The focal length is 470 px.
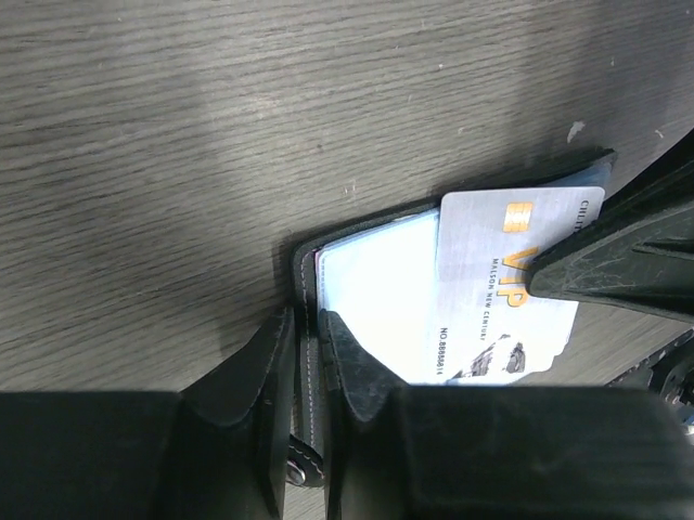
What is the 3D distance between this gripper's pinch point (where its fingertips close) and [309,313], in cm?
0.3

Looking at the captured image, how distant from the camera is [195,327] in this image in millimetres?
135

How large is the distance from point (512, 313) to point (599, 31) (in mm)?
109

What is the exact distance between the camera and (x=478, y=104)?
15.9 cm

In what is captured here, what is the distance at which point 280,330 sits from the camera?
0.121 meters

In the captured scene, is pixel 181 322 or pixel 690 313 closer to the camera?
pixel 181 322

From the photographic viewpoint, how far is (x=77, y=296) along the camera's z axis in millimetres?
112

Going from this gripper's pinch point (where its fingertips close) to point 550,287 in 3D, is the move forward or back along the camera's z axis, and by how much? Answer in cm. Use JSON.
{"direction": "forward", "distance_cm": 2.7}

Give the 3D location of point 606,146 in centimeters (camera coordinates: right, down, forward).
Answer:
(11.2, -4.9, 21.0)

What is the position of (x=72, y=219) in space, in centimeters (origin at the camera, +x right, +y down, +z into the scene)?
(-6.4, -1.0, 10.4)

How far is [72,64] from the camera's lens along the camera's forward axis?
0.093m

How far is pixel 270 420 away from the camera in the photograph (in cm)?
8.3

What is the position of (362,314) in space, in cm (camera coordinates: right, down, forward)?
(0.5, 1.9, 16.2)

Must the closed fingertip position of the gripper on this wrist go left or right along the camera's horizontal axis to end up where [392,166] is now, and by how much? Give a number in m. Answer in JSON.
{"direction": "right", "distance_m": 0.029}

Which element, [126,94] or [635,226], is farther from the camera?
[635,226]

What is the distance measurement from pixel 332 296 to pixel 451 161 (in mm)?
62

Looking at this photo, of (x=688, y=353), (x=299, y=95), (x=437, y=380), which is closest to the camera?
(x=299, y=95)

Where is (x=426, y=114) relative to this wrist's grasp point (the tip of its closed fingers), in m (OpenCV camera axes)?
(0.039, -0.064, 0.000)

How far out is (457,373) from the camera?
197mm

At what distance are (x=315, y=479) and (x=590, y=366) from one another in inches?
8.18

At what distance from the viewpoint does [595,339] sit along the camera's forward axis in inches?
11.36

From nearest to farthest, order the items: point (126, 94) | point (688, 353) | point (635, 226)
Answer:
1. point (126, 94)
2. point (635, 226)
3. point (688, 353)

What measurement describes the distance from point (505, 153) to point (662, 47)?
0.090 meters

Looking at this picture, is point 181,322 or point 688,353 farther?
point 688,353

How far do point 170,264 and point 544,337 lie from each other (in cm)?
15.3

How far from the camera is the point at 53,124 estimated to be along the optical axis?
0.095m
